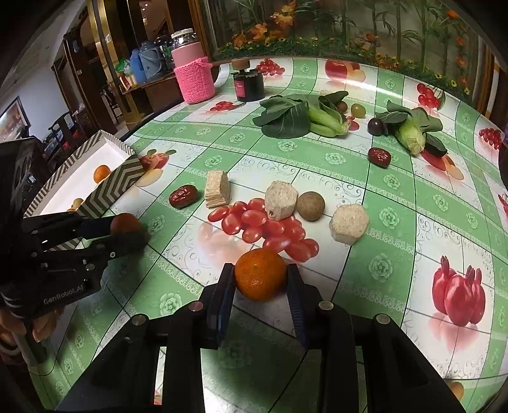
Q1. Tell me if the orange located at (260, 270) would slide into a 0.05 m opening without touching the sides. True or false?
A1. True

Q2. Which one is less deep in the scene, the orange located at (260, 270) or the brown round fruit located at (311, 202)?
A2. orange

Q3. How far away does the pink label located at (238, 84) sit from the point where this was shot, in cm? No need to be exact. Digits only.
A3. 30

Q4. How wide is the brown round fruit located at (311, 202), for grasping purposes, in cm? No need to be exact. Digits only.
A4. 2

